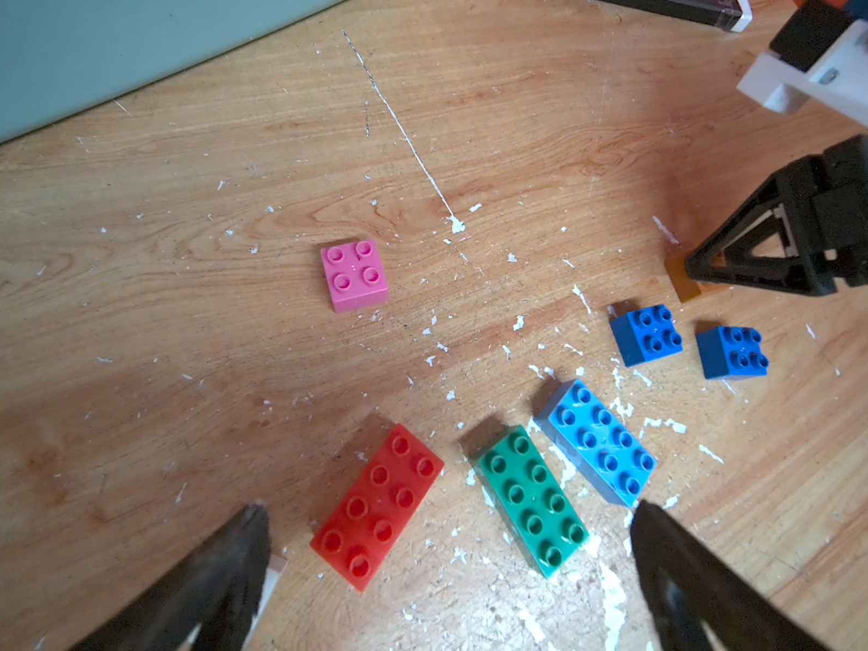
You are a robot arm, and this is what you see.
The red brick lies ahead of the gripper tips, along the gripper axis, by 5.5 cm.
The sideways correction needed to align the end effector with the red brick is 3.2 cm to the left.
